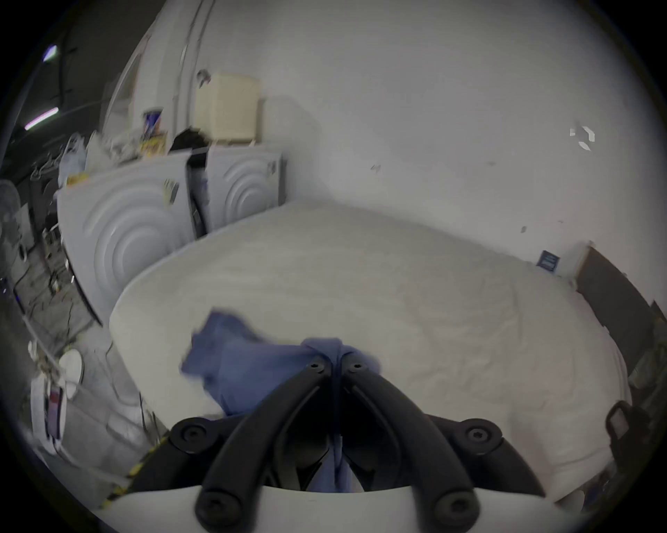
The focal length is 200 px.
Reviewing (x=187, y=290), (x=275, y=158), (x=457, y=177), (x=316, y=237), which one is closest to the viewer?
(x=187, y=290)

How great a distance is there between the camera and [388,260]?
0.614 m

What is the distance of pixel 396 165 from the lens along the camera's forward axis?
3.245 ft

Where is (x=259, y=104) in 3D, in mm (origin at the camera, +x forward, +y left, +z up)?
(1087, 558, 1227)

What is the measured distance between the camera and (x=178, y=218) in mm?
636

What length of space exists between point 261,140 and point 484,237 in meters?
1.649

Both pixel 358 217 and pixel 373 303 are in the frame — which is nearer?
pixel 373 303

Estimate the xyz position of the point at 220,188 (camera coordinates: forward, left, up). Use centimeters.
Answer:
(78.8, 53.2, 36.9)

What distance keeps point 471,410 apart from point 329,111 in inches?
56.71

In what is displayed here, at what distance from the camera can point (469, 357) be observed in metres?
0.322

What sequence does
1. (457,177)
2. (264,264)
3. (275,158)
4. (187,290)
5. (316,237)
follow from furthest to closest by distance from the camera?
(275,158), (457,177), (316,237), (264,264), (187,290)

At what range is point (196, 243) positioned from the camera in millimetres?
605

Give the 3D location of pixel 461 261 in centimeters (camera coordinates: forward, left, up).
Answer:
(68.3, -50.8, 2.3)

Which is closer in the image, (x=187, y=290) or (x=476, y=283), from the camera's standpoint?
(x=187, y=290)

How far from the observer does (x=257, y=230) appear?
0.721 metres

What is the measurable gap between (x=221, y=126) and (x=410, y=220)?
126.4 cm

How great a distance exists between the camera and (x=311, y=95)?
0.951 metres

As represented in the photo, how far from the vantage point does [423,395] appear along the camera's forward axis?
263 mm

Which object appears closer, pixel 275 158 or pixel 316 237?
pixel 316 237

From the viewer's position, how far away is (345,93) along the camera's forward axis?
0.882 m

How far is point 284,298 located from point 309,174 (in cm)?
105.5

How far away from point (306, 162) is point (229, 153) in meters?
0.565

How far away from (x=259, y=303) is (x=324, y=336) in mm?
162
